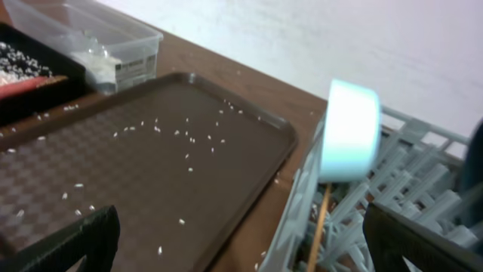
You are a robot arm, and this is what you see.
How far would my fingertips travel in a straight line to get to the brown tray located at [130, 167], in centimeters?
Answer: 27.2
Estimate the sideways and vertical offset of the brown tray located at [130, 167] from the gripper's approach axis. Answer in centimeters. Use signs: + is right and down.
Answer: [-14.7, 10.3]
